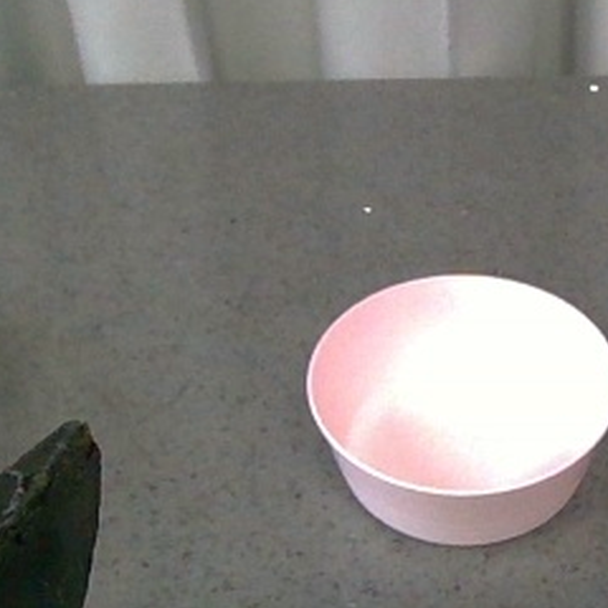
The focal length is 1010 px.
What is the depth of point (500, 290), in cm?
45.0
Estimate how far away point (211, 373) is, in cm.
46.5
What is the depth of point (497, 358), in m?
0.453
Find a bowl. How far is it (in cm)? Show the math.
Position in the image: (464, 391)
Edge pixels: (321, 335), (586, 468)
Size in the image = √((586 - 321)² + (468 - 335)²) = 297 px
True size ≈ 12.1 cm
Distance from the camera = focal length × true size / size in the image = 1010 × 12.1 / 297 = 41.1 cm
